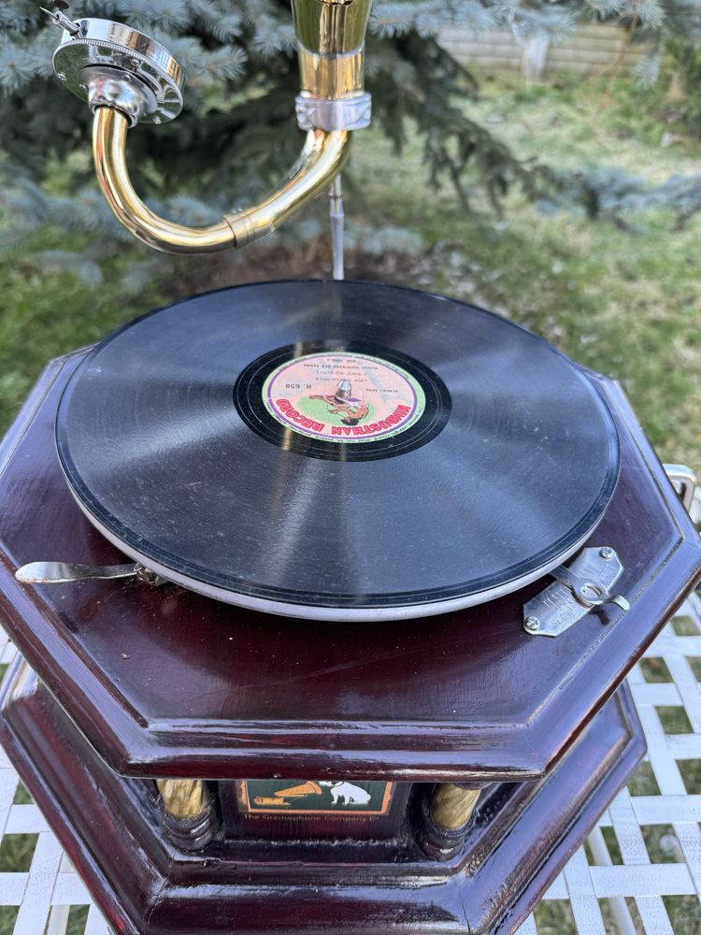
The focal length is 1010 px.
Operator: length the record label please
Robot: 0.079 m
Operator: What's the camera's distance to the dog and gramophone emblem?
Robot: 0.438 m
Operator: Which would need a longer box to fit in, the dog and gramophone emblem or the vinyl record at pixel <337, 450>?
Robot: The vinyl record
